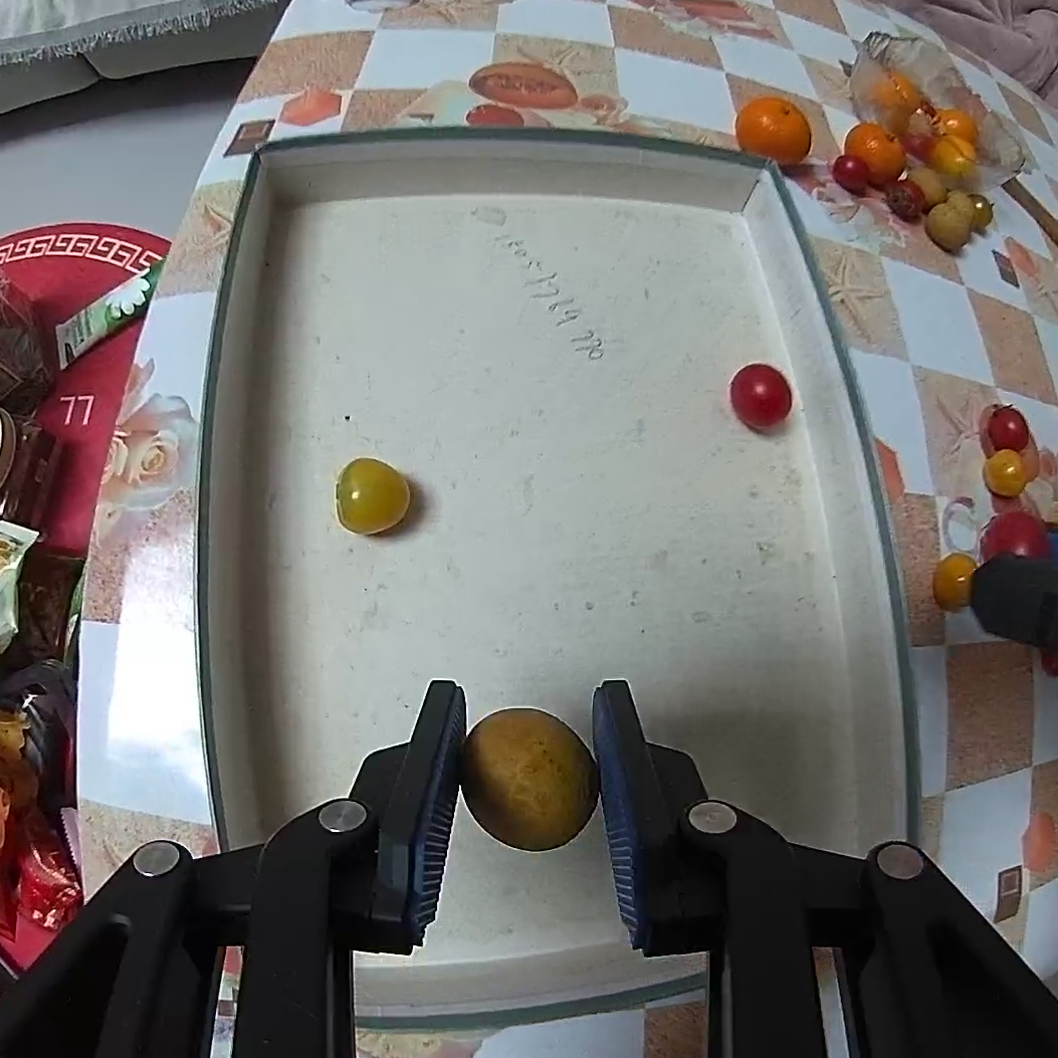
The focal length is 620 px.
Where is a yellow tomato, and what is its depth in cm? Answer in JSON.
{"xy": [374, 494], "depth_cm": 17.2}
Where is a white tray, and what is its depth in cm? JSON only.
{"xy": [735, 186], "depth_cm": 22.5}
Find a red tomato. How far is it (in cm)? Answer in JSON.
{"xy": [761, 394], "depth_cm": 19.6}
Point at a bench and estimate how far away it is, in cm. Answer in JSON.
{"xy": [997, 718], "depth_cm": 20.7}
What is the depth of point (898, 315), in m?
0.244
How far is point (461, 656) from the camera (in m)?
0.183
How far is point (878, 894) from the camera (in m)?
0.058
